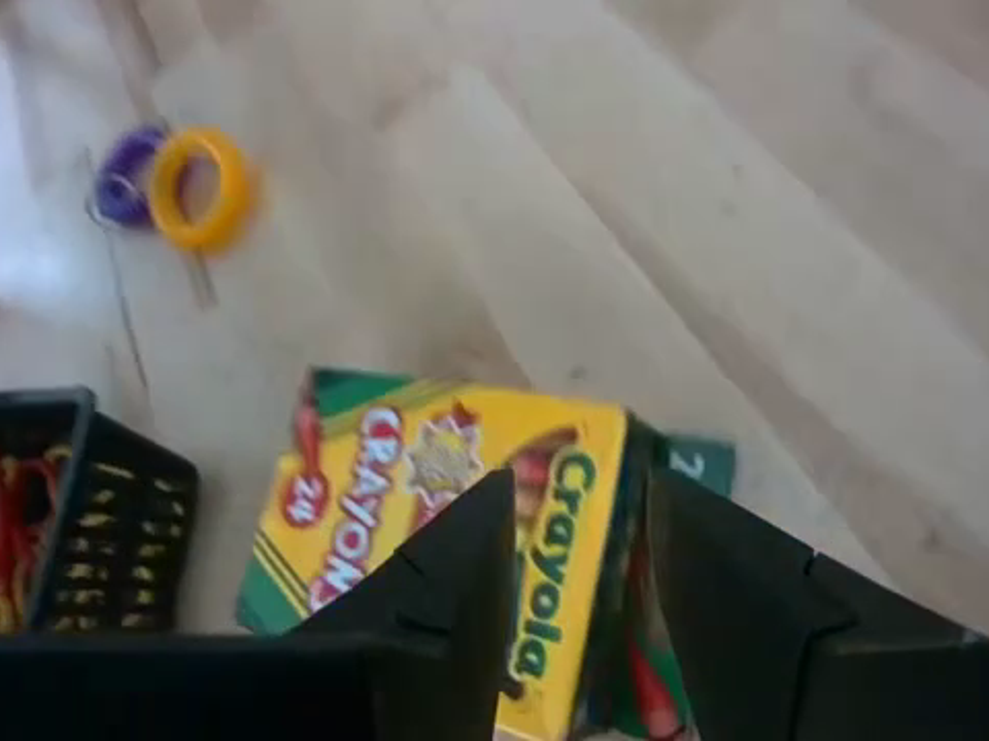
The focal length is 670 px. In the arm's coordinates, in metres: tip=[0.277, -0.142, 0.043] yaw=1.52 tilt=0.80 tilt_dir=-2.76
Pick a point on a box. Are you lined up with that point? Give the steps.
Box: at (404, 439)
Going straight down, the gripper lands at: (665, 535)
Error right in the picture ~ -0.061 m
Error up in the picture ~ 0.025 m
Picture right, in the arm's axes = (cos(yaw), sin(yaw)) = (cos(1.52), sin(1.52)) = (0.051, 0.999)
Picture up, in the arm's axes = (-sin(yaw), cos(yaw)) = (-0.999, 0.051)
Move = error right * picture right + error up * picture up = -0.061 * (0.051, 0.999) + 0.025 * (-0.999, 0.051) = (-0.028, -0.060) m
Goal = tip + move = (0.277, -0.142) + (-0.028, -0.060) = (0.249, -0.202) m
Distance to move = sqrt((-0.028)**2 + (-0.060)**2) = 0.066 m
Lined up (within 0.02 m)? 0.066 >= 0.02, so no
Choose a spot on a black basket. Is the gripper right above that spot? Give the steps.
Black basket: at (126, 497)
Going straight down, the gripper lands at: (665, 535)
Error right in the picture ~ -0.153 m
Error up in the picture ~ 0.014 m
Picture right, in the arm's axes = (cos(yaw), sin(yaw)) = (cos(1.52), sin(1.52)) = (0.051, 0.999)
Picture up, in the arm's axes = (-sin(yaw), cos(yaw)) = (-0.999, 0.051)
Move = error right * picture right + error up * picture up = -0.153 * (0.051, 0.999) + 0.014 * (-0.999, 0.051) = (-0.022, -0.152) m
Goal = tip + move = (0.277, -0.142) + (-0.022, -0.152) = (0.255, -0.294) m
Distance to move = sqrt((-0.022)**2 + (-0.152)**2) = 0.154 m
Lined up (within 0.02 m)? 0.154 >= 0.02, so no
